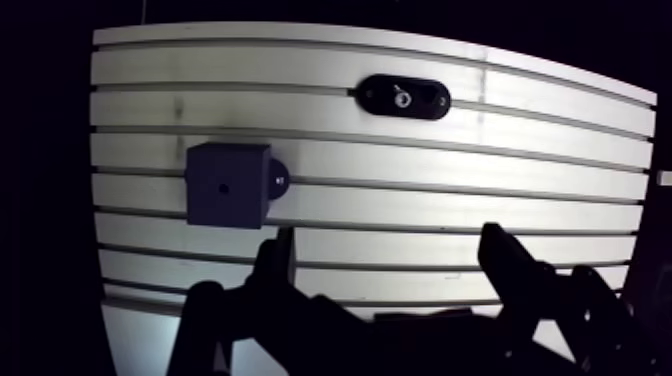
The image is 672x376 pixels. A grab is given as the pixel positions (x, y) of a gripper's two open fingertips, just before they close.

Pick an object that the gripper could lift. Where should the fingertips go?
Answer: [[416, 126], [424, 70]]

